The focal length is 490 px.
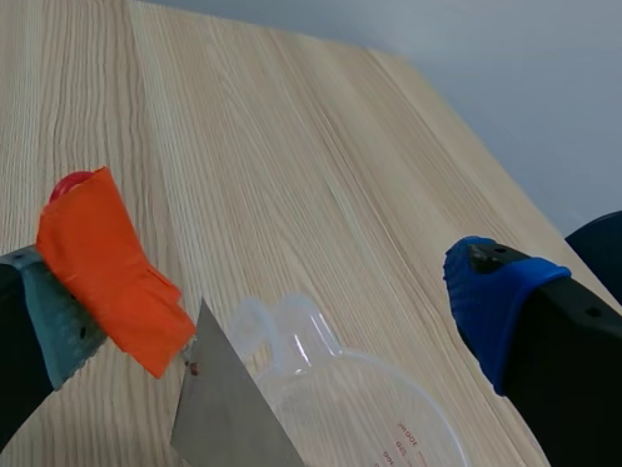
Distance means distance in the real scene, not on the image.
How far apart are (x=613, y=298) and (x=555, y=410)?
43.4 centimetres

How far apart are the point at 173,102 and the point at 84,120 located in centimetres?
8.2

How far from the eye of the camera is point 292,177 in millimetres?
416

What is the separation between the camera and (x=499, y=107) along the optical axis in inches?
27.67

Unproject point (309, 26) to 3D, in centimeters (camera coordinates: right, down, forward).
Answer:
(-0.1, -29.7, 70.7)

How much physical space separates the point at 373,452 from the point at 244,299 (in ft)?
0.417

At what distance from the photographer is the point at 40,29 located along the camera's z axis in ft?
1.481

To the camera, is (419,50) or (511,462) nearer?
(511,462)

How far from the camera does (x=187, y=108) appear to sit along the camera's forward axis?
1.435 feet

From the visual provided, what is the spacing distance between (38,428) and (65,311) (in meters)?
0.154

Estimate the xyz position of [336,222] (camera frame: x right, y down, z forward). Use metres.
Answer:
(0.020, -0.009, 0.392)

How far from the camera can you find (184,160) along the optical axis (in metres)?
0.385

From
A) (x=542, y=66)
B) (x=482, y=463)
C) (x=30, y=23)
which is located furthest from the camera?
(x=542, y=66)

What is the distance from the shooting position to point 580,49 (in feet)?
2.070

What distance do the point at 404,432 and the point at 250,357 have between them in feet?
0.351

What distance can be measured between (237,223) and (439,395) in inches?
7.10

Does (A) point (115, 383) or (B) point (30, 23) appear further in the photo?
(B) point (30, 23)

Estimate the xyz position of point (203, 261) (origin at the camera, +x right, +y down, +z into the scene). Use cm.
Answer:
(-6.9, 1.8, 32.0)

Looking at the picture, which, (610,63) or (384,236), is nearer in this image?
(384,236)

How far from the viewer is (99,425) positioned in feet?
0.751

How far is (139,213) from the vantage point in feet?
1.085

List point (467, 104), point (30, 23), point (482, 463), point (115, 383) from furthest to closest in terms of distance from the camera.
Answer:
point (467, 104) → point (30, 23) → point (482, 463) → point (115, 383)

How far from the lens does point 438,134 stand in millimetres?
569
